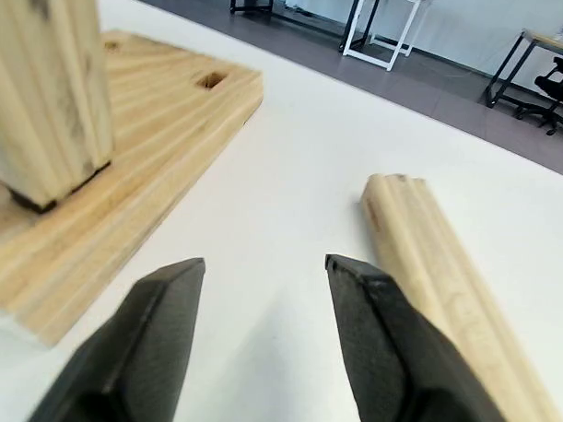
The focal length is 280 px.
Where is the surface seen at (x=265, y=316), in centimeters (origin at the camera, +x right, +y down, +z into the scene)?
(-0.7, 4.7, 12.1)

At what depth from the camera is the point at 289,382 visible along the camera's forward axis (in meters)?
0.103

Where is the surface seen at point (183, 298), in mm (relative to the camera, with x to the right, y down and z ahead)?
(-28, 25, 78)

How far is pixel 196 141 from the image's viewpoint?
0.171 metres

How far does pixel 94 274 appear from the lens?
0.112 meters

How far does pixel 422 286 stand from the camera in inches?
5.07

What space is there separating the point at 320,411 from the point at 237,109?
0.198m

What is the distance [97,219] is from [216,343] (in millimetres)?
70

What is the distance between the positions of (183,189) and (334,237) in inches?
3.72

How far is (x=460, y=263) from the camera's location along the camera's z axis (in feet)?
0.467

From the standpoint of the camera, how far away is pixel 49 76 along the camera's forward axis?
0.088 m

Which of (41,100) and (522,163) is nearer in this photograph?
(41,100)

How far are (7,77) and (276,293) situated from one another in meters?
0.120

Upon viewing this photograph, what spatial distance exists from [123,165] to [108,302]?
0.065 m

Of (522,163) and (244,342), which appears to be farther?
(522,163)

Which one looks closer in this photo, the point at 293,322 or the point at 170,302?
the point at 170,302

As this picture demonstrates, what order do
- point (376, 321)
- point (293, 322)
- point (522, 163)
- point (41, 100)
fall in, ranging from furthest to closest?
1. point (522, 163)
2. point (293, 322)
3. point (41, 100)
4. point (376, 321)

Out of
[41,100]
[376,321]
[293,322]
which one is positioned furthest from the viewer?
[293,322]

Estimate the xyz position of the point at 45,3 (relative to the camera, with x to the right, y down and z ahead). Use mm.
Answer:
(-67, -59, 80)

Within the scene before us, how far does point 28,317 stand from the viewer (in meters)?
0.087

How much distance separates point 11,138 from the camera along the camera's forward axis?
83 mm

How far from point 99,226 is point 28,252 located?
24mm

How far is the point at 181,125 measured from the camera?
0.176 metres
